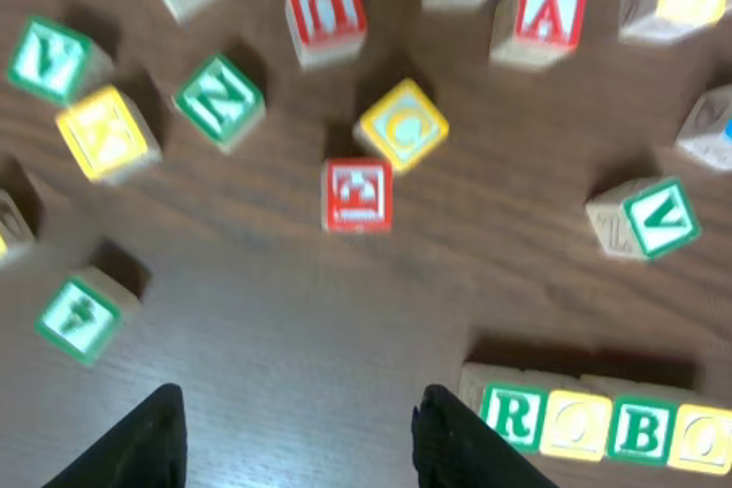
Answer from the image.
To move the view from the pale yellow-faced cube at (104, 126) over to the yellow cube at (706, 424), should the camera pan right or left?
right
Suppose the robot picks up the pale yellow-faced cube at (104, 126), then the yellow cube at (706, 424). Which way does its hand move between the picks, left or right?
right
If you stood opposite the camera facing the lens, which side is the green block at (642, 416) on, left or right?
left
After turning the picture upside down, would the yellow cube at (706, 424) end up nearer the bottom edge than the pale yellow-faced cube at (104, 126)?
no
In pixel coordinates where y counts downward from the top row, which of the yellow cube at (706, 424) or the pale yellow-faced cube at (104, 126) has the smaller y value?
the pale yellow-faced cube
